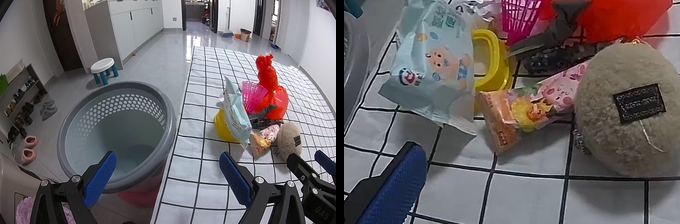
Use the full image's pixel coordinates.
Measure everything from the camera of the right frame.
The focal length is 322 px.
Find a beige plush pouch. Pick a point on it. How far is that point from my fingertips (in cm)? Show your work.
Where the fingertips would meet: pixel (558, 152), depth ~ 12.9 cm
Beige plush pouch: pixel (632, 110), depth ~ 15.5 cm
Ahead = object depth - fingertip depth = 15.5 - 12.9 = 2.6 cm
Right of the fingertips ~ 3.7 cm
Down from the fingertips ~ -1.4 cm
Total distance = sqrt(ahead**2 + right**2 + down**2) = sqrt(2.6**2 + 3.7**2 + (-1.4)**2) = 4.7 cm
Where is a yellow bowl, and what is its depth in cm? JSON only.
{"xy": [494, 63], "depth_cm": 22.5}
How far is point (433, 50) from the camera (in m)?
0.187
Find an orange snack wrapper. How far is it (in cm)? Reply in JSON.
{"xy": [518, 121], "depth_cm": 19.2}
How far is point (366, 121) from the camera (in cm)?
23.2
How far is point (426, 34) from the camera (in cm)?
18.9
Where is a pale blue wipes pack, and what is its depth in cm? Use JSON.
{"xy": [434, 69], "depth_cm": 18.2}
